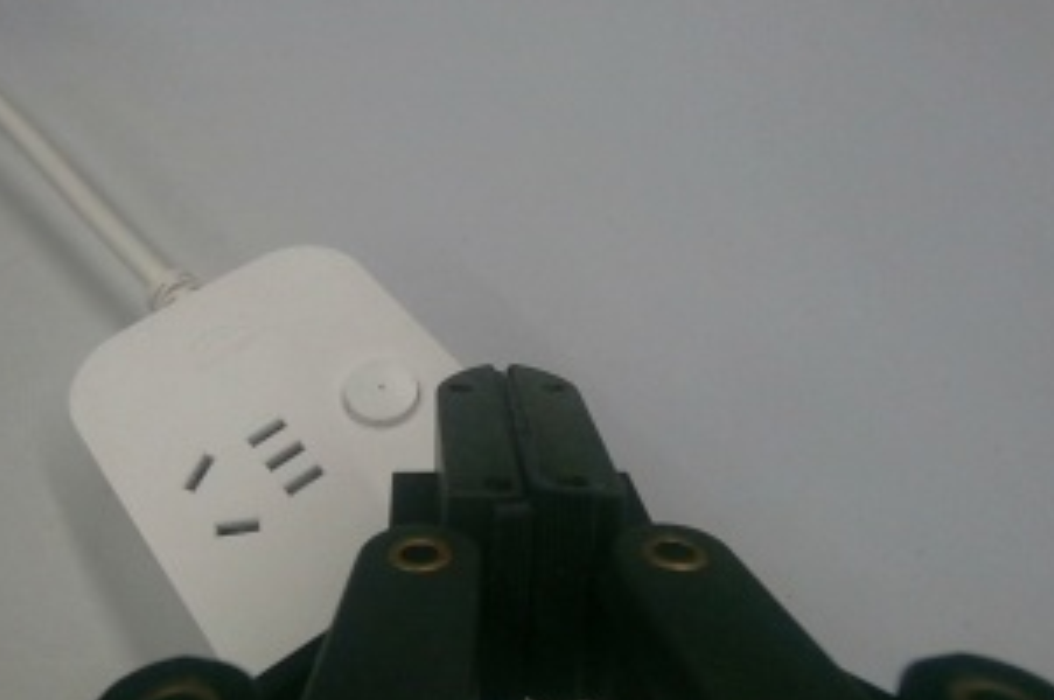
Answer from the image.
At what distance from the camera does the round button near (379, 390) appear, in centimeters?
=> About 14.7 centimeters
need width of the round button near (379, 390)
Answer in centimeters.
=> About 1.4 centimeters
